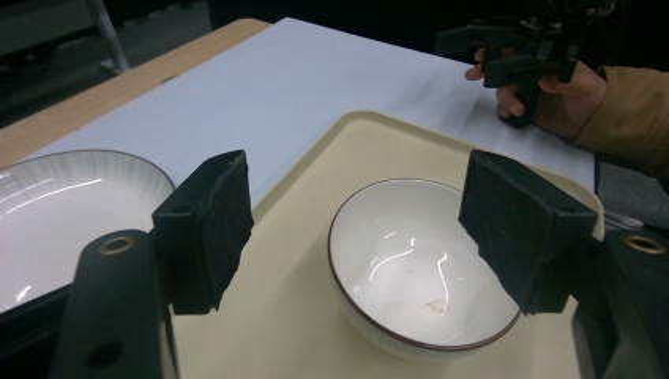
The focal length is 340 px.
How distant is the surface at column 205, row 29 from the surface at column 131, row 201?
about 2176 mm
Which object has the greater depth, the surface at column 95, row 41 or the surface at column 570, row 122?
the surface at column 95, row 41
Estimate, in the real 3D scene, the distance from the surface at column 570, row 122 to the surface at column 95, row 41.
about 2372 mm
Quick one: the surface at column 523, row 363 nearer the lens than the surface at column 205, row 29? Reply YES or NO.
YES
